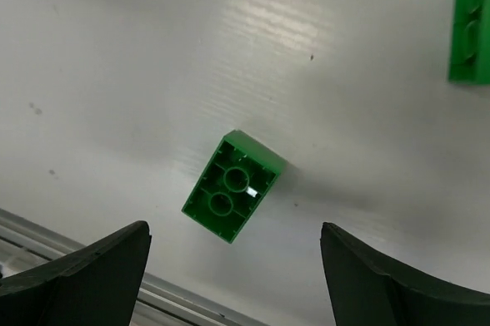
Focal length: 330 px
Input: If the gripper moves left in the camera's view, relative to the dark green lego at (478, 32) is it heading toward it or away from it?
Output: away from it
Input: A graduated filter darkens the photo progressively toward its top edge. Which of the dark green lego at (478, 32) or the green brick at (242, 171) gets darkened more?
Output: the dark green lego
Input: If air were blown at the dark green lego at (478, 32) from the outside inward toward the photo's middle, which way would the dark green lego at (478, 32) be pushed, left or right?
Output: left
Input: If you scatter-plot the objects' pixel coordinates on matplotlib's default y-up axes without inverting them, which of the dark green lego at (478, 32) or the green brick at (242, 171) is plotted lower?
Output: the dark green lego
